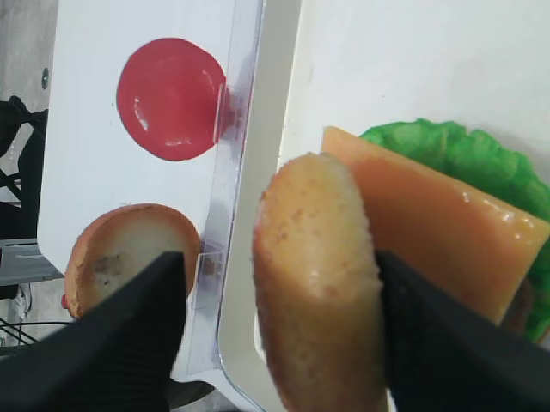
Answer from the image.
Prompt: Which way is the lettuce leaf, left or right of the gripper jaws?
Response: Right.

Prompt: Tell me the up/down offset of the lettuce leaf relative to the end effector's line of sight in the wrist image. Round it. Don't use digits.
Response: Up: two centimetres.

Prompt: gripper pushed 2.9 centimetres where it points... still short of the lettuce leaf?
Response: Yes.

